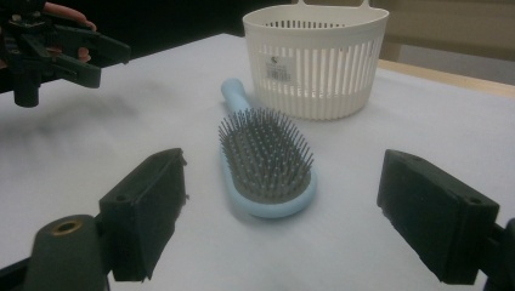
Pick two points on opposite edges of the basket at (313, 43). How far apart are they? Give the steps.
True size ≈ 13.6 cm
Edge pixels: (250, 60), (377, 60)
Apparent size = 377 - 250 = 127 px
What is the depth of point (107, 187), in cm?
24.5
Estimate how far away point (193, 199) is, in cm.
22.2
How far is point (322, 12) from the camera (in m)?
0.329
